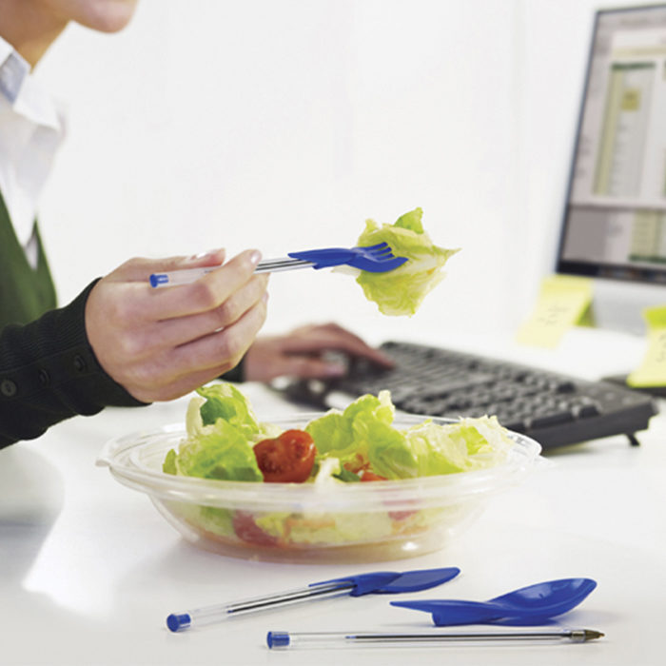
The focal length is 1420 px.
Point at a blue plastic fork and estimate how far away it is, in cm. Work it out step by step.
Position in the image: (303, 260)
Edges: (150, 277), (405, 258)
Size in pixels = √((405 − 150)² + (277 − 258)²) = 256 px
Real size ≈ 13.7 cm
Distance = focal length × real size ÷ size in pixels = 1420 × 13.7 ÷ 256 = 76.0 cm
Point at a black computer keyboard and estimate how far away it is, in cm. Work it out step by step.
Position in the image: (491, 393)
Edges: (291, 384), (654, 413)
Size in pixels = √((654 − 291)² + (413 − 384)²) = 364 px
Real size ≈ 25.9 cm
Distance = focal length × real size ÷ size in pixels = 1420 × 25.9 ÷ 364 = 101.0 cm
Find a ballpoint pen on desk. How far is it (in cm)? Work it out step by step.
Position in the image: (418, 637)
Edges: (266, 640), (603, 635)
Size in pixels = √((603 − 266)² + (640 − 635)²) = 337 px
Real size ≈ 14.7 cm
Distance = focal length × real size ÷ size in pixels = 1420 × 14.7 ÷ 337 = 61.9 cm
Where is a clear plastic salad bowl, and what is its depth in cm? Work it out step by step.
Position in the image: (311, 505)
Edges: (98, 463), (520, 479)
Size in pixels = √((520 − 98)² + (479 − 463)²) = 422 px
Real size ≈ 20.8 cm
Distance = focal length × real size ÷ size in pixels = 1420 × 20.8 ÷ 422 = 70.0 cm
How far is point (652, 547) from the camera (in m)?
0.742
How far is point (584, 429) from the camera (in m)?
0.930
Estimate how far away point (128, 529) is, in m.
0.778
